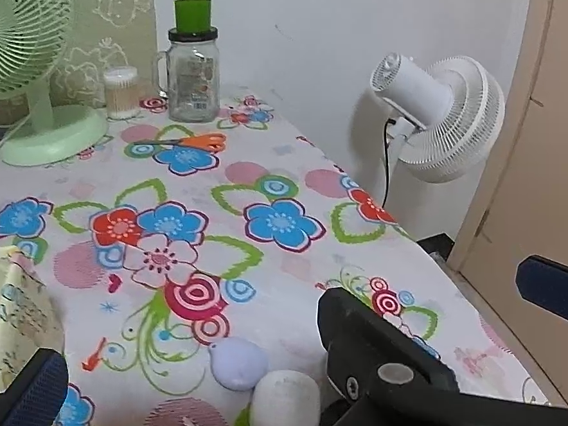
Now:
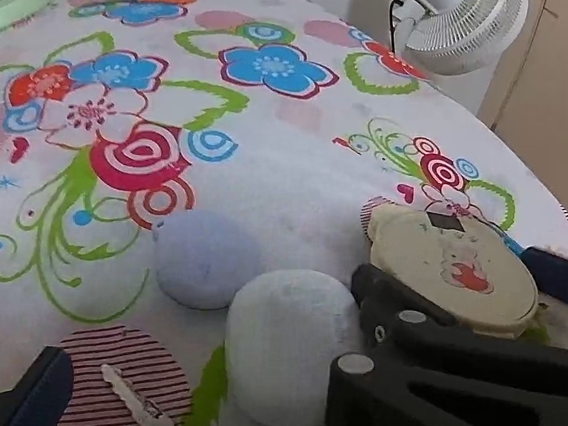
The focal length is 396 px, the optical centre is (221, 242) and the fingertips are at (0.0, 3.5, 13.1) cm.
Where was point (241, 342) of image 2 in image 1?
[258, 405]
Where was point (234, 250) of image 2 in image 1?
[254, 360]
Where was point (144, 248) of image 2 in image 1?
[203, 356]
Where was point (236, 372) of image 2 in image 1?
[254, 420]
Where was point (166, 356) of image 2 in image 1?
[216, 413]
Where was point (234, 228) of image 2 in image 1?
[255, 347]
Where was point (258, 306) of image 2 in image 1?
[268, 388]
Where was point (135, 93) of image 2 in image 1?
[188, 246]
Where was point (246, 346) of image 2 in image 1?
[260, 407]
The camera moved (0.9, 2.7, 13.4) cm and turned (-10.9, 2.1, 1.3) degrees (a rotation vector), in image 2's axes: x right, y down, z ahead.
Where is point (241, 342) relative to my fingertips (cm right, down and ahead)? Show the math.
In image 1: (258, 405)
Lens distortion: too large to triangulate
Depth ≈ 11.7 cm
Right of the camera = (x - centre x) × depth / focal length = (241 - 221) × 11.7 / 396 = 0.6 cm
Down from the camera = (y - centre y) × depth / focal length = (342 - 242) × 11.7 / 396 = 3.0 cm
Offset = (right, down, depth) - fingertips = (0.6, 3.0, 11.7) - (0.0, 3.5, 13.1) = (0.6, -0.5, -1.4) cm
Between the fingers? yes
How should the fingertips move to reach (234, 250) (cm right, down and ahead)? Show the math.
In image 1: (254, 360)
Lens distortion: too large to triangulate
Depth ≈ 15.0 cm
Right of the camera = (x - centre x) × depth / focal length = (234 - 221) × 15.0 / 396 = 0.5 cm
Down from the camera = (y - centre y) × depth / focal length = (250 - 242) × 15.0 / 396 = 0.3 cm
Offset = (right, down, depth) - fingertips = (0.5, 0.3, 15.0) - (0.0, 3.5, 13.1) = (0.5, -3.2, 1.9) cm
Between the fingers? no
